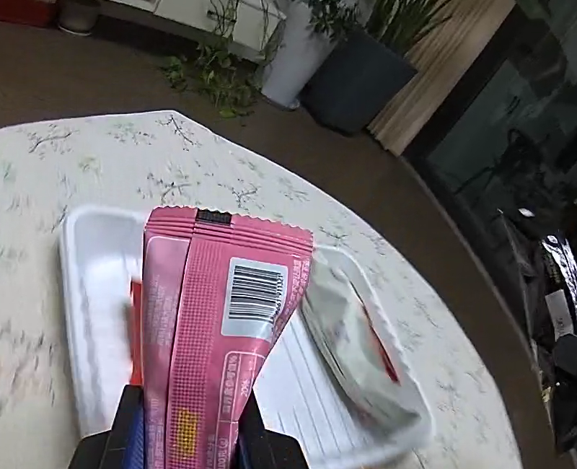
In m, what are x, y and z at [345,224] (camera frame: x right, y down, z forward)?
(0.070, -0.013, 0.540)

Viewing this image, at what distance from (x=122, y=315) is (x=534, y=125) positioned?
304.9 centimetres

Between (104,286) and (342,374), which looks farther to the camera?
(342,374)

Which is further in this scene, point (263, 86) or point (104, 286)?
point (263, 86)

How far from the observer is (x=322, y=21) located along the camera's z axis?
1.844 meters

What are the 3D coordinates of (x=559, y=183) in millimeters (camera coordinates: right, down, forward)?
(1791, -374, 2507)

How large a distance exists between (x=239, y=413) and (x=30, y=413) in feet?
0.509

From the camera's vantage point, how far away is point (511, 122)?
2659mm

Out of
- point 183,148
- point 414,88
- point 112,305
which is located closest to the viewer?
point 112,305

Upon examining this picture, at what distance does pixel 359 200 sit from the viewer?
1.890 m

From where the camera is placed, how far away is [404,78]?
2.154 metres

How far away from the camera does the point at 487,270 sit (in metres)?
2.438

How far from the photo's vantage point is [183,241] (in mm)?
114

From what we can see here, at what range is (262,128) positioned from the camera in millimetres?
1823

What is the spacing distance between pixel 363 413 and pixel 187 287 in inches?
10.12

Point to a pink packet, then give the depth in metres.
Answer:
[219, 373], 0.100 metres

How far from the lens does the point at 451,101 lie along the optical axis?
8.366 ft

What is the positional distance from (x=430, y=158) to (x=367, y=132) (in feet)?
1.574
